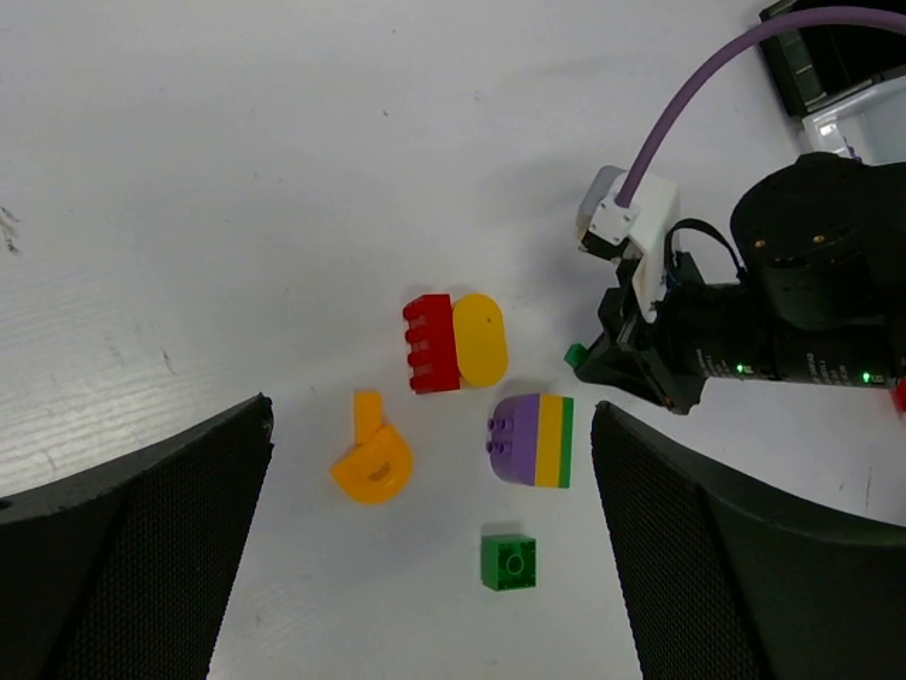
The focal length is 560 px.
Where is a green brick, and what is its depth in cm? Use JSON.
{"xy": [507, 556], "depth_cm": 37.3}
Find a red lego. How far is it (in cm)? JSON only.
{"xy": [429, 312], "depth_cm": 36.1}
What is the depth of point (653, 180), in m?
0.296
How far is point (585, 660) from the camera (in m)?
0.408
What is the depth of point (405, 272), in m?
0.390
